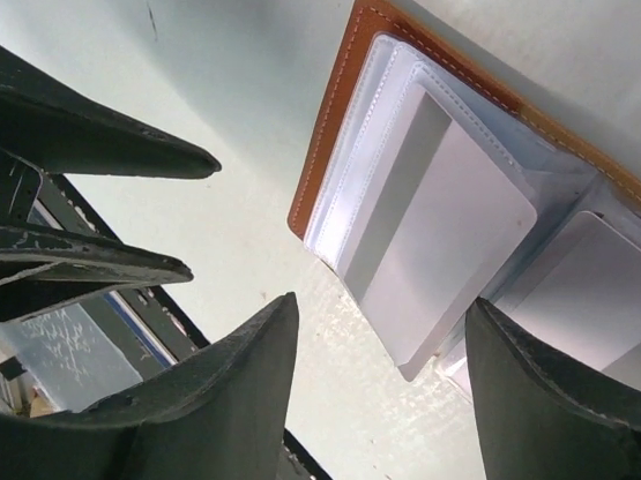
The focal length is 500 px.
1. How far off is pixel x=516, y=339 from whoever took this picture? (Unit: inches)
4.0 inches
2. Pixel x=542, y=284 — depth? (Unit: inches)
5.4 inches
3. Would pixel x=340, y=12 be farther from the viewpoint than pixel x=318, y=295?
No
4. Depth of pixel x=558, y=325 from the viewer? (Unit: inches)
5.5 inches
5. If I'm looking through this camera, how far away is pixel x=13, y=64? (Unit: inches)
6.1 inches
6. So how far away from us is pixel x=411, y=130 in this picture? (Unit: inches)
5.6 inches
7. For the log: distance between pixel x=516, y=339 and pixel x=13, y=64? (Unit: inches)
6.2 inches
